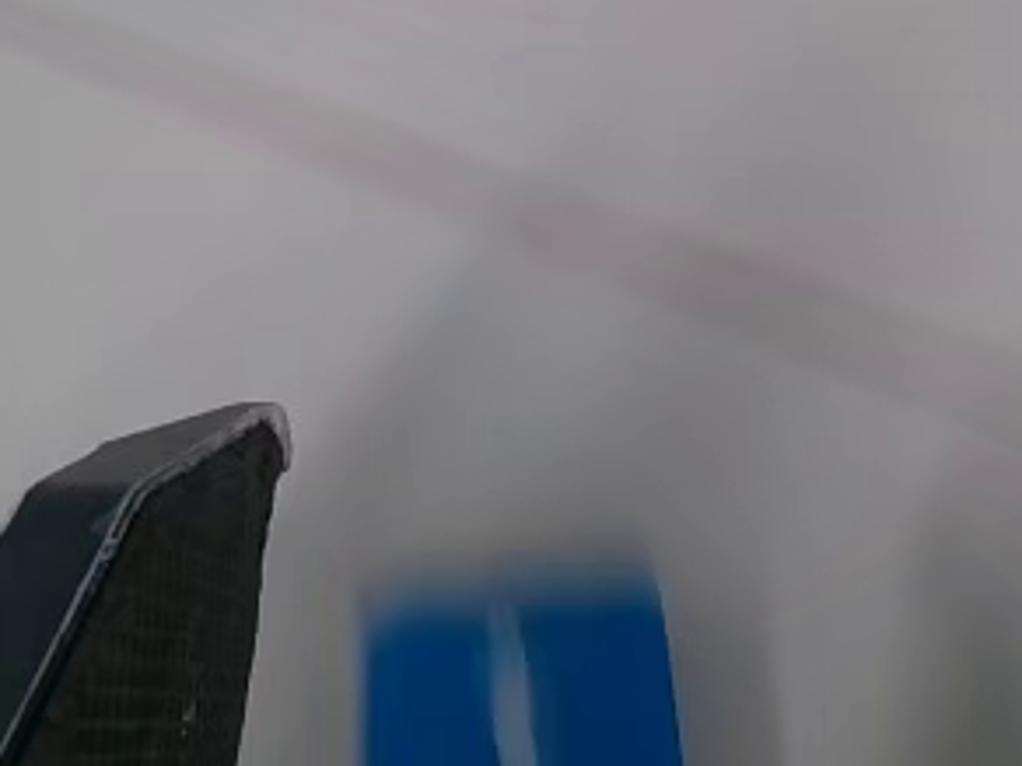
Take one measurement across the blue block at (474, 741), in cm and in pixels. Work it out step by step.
Actual size: about 2.7 cm
Edge pixels: (364, 750), (678, 725)
Size in the image = sqrt((678 - 364)^2 + (750 - 725)^2) = 315 px
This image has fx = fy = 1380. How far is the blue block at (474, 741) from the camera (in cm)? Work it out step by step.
Depth = focal length * actual size / size in the image = 1380 * 2.7 / 315 = 11.8 cm
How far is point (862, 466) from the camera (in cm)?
15.0
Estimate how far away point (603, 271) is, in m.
0.170
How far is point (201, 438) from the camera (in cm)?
8.8
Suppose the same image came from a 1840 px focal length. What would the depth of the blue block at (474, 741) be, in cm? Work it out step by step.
Depth = focal length * actual size / size in the image = 1840 * 2.7 / 315 = 15.8 cm
